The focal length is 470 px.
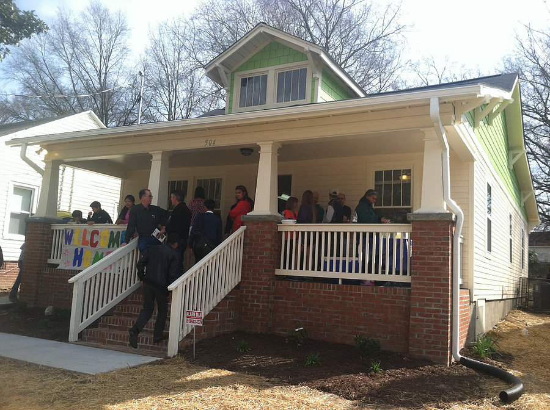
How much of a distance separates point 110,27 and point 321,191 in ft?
85.2

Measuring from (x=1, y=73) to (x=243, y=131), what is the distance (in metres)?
20.2

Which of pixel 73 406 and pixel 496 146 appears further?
pixel 496 146

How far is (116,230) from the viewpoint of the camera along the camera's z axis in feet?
30.6

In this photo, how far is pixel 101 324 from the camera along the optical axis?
768 centimetres

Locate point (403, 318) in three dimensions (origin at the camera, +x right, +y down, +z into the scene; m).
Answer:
(1.86, 1.65, 6.83)

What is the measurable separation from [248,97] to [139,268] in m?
5.85

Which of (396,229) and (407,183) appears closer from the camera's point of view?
(396,229)

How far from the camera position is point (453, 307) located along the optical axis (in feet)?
21.6

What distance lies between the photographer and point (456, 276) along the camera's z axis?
6.71 m

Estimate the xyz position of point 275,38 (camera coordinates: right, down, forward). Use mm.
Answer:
(7, -3906, 11047)

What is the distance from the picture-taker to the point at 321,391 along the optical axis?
5129 millimetres

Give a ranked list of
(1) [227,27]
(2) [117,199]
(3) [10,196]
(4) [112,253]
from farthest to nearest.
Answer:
(1) [227,27], (2) [117,199], (3) [10,196], (4) [112,253]

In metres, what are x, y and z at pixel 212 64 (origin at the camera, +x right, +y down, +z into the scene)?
(-1.51, -3.42, 11.54)

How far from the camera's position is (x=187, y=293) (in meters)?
6.68

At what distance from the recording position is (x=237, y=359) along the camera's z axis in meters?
6.27

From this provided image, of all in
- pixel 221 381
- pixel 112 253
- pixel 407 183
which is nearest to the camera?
pixel 221 381

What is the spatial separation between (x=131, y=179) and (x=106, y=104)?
1874 cm

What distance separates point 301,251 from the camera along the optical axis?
8.41 m

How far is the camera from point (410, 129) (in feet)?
23.4

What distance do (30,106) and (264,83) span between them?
21.0 m

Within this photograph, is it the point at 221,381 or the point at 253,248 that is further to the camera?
the point at 253,248

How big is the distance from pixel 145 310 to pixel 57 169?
5657mm
